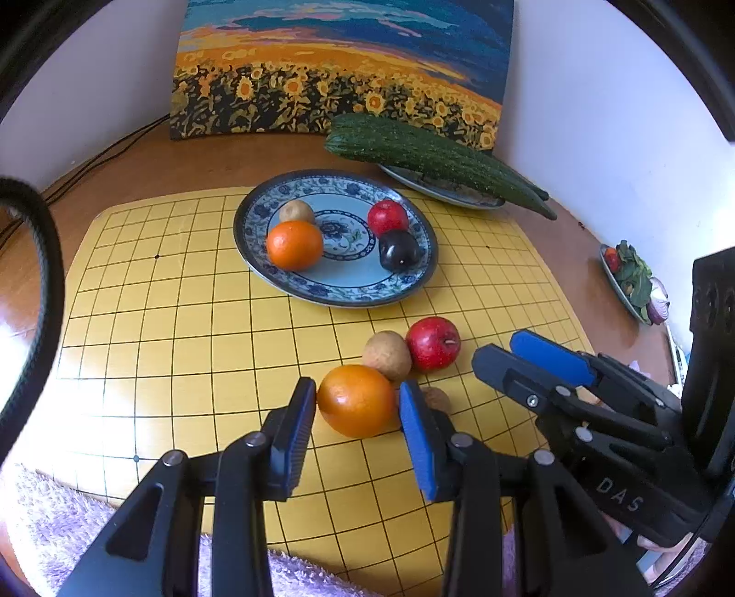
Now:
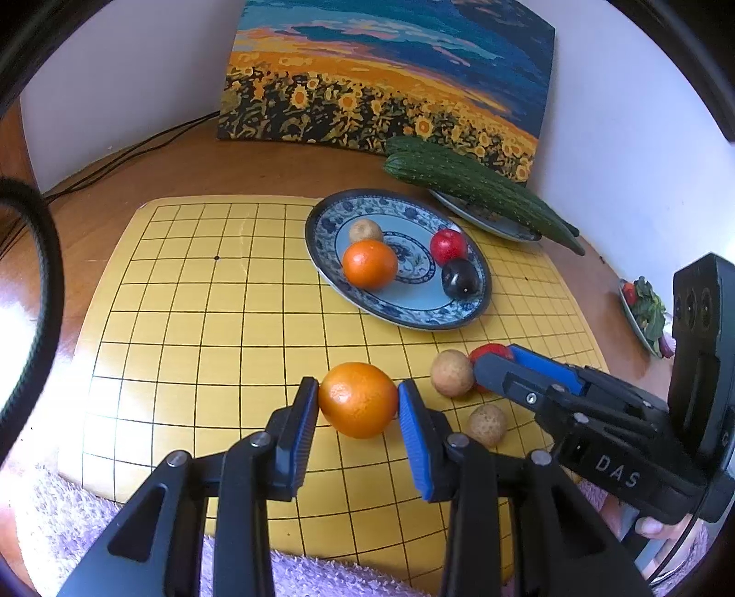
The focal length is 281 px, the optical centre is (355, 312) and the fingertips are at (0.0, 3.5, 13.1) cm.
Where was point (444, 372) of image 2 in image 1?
[375, 352]
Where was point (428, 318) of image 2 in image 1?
[361, 294]
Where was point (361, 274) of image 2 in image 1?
[280, 256]
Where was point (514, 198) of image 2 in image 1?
[469, 164]
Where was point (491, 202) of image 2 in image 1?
[443, 170]
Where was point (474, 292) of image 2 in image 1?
[415, 263]
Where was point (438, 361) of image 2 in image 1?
[371, 341]
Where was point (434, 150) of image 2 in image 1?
[383, 124]
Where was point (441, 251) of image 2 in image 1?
[377, 224]
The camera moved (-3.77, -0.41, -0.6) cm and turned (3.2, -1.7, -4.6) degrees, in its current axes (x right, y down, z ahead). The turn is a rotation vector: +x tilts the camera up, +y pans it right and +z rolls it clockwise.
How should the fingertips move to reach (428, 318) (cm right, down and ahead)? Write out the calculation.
In image 1: (361, 294)
Lens distortion: small
Corrected for the turn = (361, 294) rotated by (-3.2, 1.7, 4.6) degrees = (370, 311)
Parallax in x = 370 - 428 = -58 px
Pixels from centre = 370 - 355 = 15 px
Depth = (focal length × move right - pixels from centre × move ahead) / parallax = (281 × (-3.77) - 15 × (-0.6)) / (-58) = (-1059.37 - (-9)) / (-58) = -1050.37 / (-58) = 18.1 cm
Right of the camera ≈ 4.9 cm
Down from the camera ≈ 0.4 cm
From the fingertips = (right, down, depth) - fingertips = (4.9, 0.4, 18.1) - (0.0, 3.5, 13.1) = (4.9, -3.1, 5.0) cm
Would closing now pinch that exact spot? no
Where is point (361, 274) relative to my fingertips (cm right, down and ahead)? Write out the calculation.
In image 1: (280, 256)
Lens distortion: small
Corrected for the turn = (280, 256) rotated by (-3.2, 1.7, 4.6) degrees = (294, 267)
Parallax in x = 294 - 361 = -67 px
Pixels from centre = 294 - 355 = -61 px
Depth = (focal length × move right - pixels from centre × move ahead) / parallax = (281 × (-3.77) - (-61) × (-0.6)) / (-67) = (-1059.37 - 36.6) / (-67) = -1095.97 / (-67) = 16.4 cm
Right of the camera = (x - centre x) × depth / focal length = (361 - 355) × 16.4 / 281 = 0.4 cm
Down from the camera = (y - centre y) × depth / focal length = (274 - 312) × 16.4 / 281 = -2.2 cm
From the fingertips = (right, down, depth) - fingertips = (0.4, -2.2, 16.4) - (0.0, 3.5, 13.1) = (0.4, -5.7, 3.3) cm
Would closing now pinch that exact spot? no
